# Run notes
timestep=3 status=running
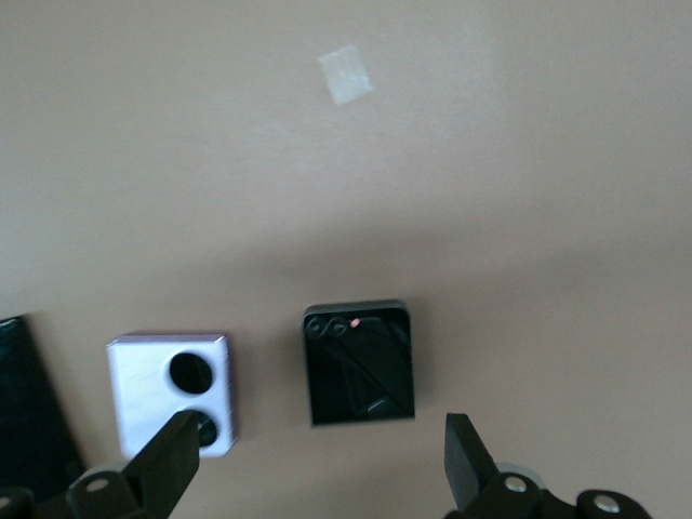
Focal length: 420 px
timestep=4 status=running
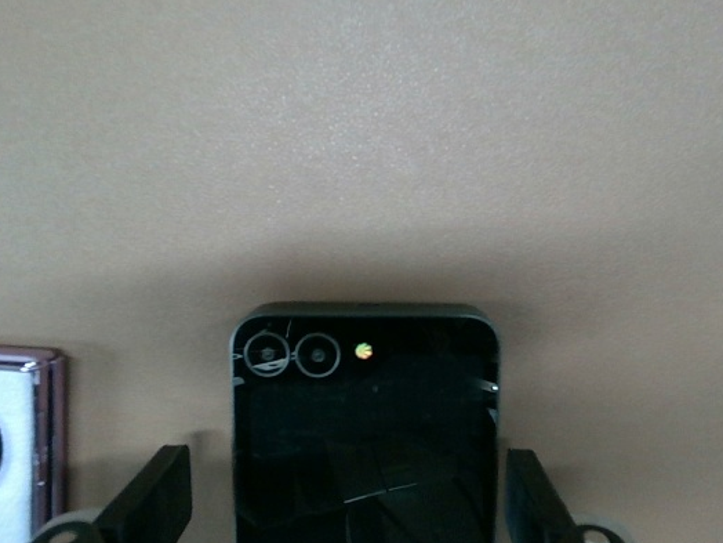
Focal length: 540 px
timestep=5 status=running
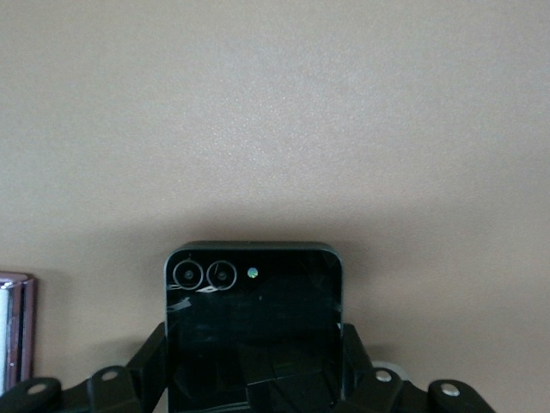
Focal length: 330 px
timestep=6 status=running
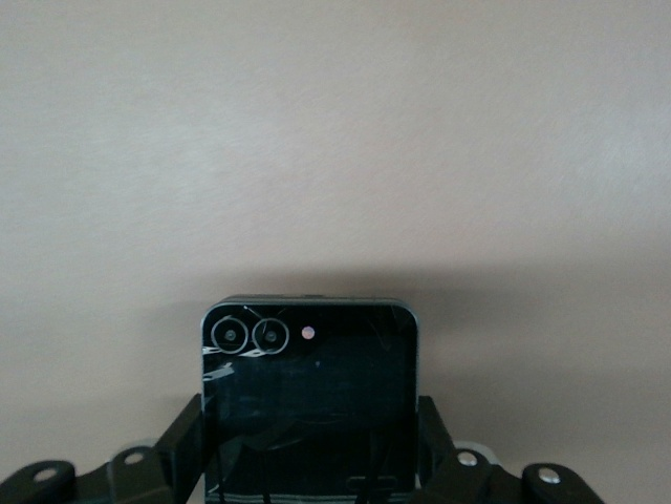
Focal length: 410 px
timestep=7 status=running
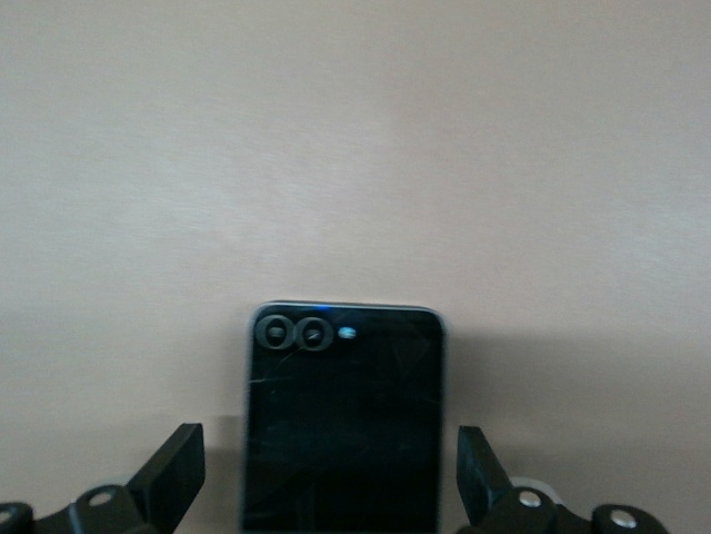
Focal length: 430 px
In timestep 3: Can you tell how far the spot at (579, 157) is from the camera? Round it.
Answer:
That's 0.27 m.
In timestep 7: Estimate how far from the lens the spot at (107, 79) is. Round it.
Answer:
Roughly 0.17 m from the viewpoint.
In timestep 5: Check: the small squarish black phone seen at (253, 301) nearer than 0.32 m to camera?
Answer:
yes
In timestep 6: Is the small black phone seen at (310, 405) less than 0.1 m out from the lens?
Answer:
no
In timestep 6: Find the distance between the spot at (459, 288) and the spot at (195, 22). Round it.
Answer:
Somewhere around 0.16 m.
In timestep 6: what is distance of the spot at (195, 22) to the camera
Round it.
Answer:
Roughly 0.17 m.
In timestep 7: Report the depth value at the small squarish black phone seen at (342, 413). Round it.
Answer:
The camera is 0.15 m from the small squarish black phone seen at (342, 413).
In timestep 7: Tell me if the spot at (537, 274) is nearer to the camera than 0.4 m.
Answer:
yes
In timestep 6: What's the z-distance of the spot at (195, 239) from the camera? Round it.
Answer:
Roughly 0.18 m.
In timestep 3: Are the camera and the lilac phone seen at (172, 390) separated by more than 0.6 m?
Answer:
no
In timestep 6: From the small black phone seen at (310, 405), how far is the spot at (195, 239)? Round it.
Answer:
Roughly 0.09 m.
